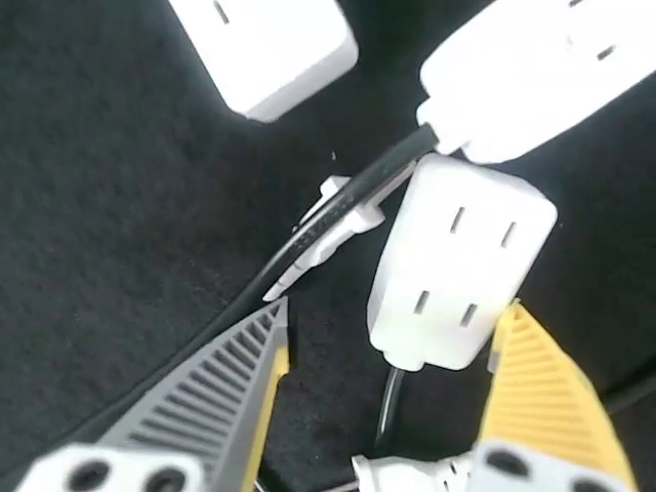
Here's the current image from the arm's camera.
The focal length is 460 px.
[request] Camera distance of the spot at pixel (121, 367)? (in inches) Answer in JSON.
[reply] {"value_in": 5.7}
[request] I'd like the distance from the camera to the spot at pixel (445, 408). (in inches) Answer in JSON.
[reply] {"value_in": 5.6}
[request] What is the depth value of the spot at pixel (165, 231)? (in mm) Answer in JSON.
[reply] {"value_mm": 135}
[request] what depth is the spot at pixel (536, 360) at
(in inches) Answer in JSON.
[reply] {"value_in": 3.9}
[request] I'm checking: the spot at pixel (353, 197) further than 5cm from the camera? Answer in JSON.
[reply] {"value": true}
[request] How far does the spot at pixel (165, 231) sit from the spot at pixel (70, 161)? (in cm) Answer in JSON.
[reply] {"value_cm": 3.3}
